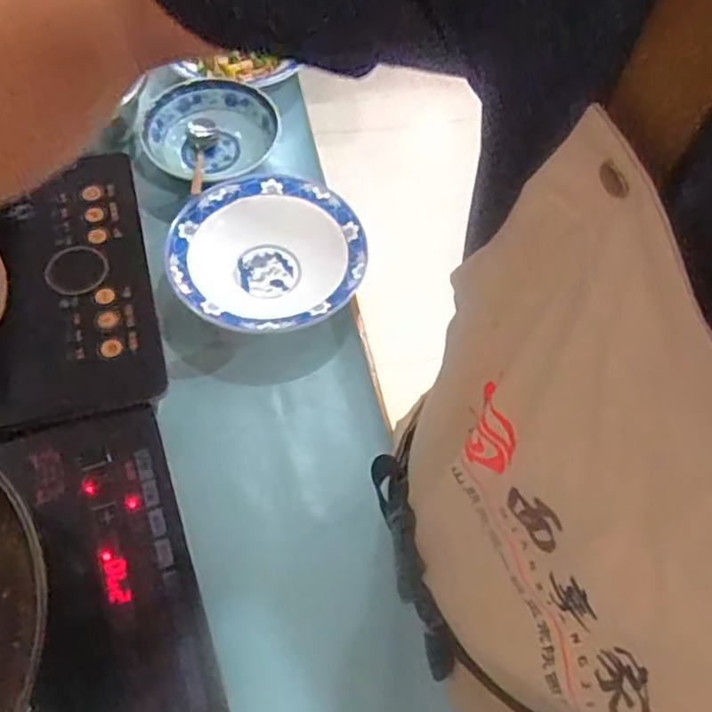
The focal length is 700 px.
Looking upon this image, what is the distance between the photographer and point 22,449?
2.069ft

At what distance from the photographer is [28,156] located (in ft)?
0.95

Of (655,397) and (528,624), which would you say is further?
(528,624)

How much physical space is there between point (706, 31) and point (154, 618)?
0.55 m

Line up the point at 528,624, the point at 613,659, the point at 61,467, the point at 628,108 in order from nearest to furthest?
the point at 628,108, the point at 613,659, the point at 528,624, the point at 61,467

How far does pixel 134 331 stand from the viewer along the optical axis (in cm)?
67.8

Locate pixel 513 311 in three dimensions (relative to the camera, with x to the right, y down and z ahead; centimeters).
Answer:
(6.7, -1.9, 29.7)

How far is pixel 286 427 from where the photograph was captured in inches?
29.34

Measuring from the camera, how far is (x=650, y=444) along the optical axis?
245 mm

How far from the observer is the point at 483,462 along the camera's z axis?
1.121ft

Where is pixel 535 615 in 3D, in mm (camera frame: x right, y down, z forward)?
(89, 128, 346)

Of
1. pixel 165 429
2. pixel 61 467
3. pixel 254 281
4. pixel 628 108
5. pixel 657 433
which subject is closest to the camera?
pixel 628 108

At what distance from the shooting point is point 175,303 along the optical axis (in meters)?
0.80

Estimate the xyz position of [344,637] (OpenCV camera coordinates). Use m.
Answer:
(-0.010, 0.258, 0.641)

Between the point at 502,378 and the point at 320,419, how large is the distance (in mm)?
450

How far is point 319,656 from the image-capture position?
0.63 m

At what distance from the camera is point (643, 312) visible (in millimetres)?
227

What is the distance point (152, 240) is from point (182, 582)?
451mm

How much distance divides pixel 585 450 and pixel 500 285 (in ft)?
0.26

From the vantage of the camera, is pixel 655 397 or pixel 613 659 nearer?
pixel 655 397

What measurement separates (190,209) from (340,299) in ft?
0.69

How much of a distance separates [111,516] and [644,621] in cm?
46.1

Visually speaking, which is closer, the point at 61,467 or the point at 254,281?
the point at 61,467
